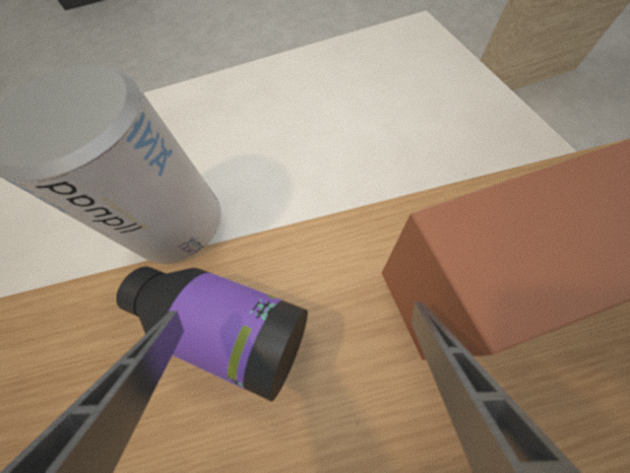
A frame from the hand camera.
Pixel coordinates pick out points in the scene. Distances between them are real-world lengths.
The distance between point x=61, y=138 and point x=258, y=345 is 13 centimeters.
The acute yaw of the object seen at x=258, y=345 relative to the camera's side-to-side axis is 21°.
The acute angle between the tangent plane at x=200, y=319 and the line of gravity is 86°.
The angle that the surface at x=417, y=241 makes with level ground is 90°.
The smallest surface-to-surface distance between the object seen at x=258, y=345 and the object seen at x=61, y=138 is 1 centimeter.
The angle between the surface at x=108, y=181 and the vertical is 0°.
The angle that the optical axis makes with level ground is 64°.
